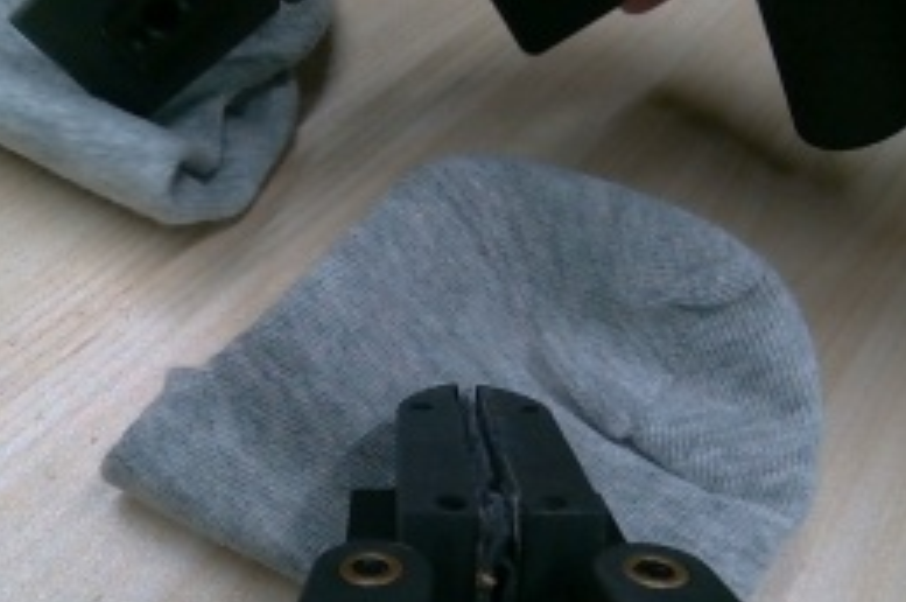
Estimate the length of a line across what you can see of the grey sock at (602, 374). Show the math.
Physical size: about 8.6 cm
Edge pixels: (215, 360), (816, 383)
Apparent size = sqrt((816 - 215)^2 + (383 - 360)^2) = 601 px
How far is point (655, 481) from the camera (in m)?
0.10
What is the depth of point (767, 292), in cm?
11.3
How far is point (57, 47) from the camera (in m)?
0.12
